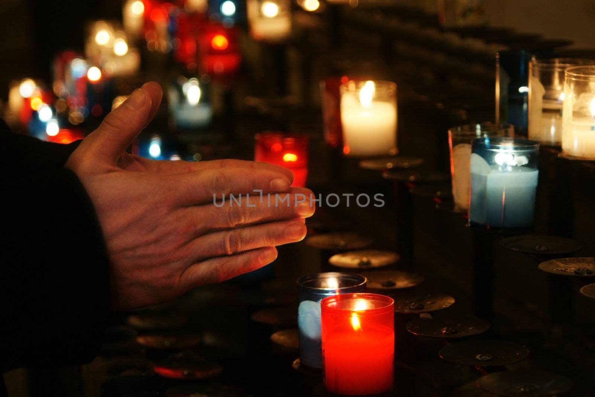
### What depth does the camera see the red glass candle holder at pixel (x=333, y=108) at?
48.9 in

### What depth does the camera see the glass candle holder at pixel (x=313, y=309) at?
34.7 in

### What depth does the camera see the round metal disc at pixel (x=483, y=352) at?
32.7 in

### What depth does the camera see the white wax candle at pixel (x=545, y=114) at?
38.2 in

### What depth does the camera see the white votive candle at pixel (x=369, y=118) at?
45.0 in

